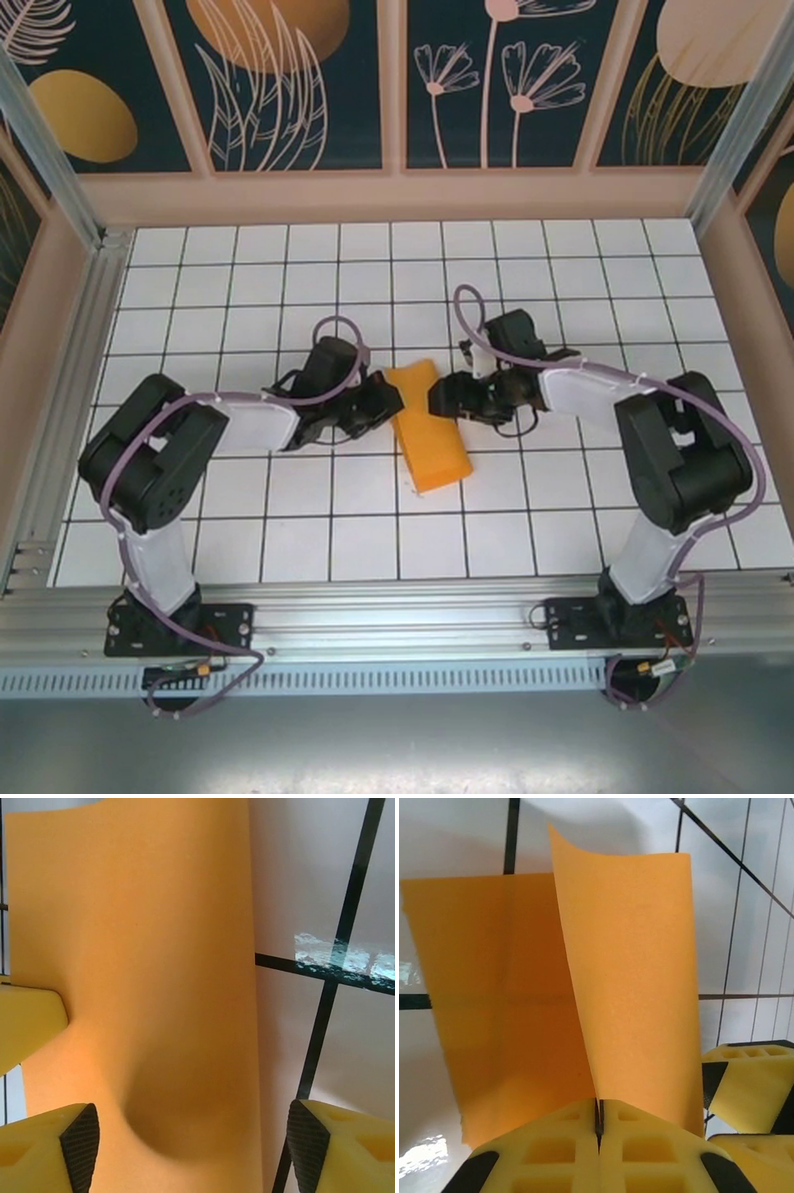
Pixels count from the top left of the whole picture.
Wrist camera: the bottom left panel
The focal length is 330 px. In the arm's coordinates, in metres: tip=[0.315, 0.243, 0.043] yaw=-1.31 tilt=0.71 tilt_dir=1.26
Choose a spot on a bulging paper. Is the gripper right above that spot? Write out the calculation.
Bulging paper: at (138, 962)
Where the gripper would land: (215, 1103)
Error right in the picture ≈ -0.026 m
Error up in the picture ≈ 0.045 m
Picture right, in the arm's axes = (cos(yaw), sin(yaw)) = (cos(-1.31), sin(-1.31)) = (0.258, -0.966)
Picture up, in the arm's axes = (-sin(yaw), cos(yaw)) = (0.966, 0.258)
Move = error right * picture right + error up * picture up = -0.026 * (0.258, -0.966) + 0.045 * (0.966, 0.258) = (0.037, 0.037) m
Goal = tip + move = (0.315, 0.243) + (0.037, 0.037) = (0.352, 0.280) m
Length of the move = sqrt(0.037^2 + 0.037^2) = 0.052 m
Lined up (within 0.02 m)? 0.052 >= 0.02, so no
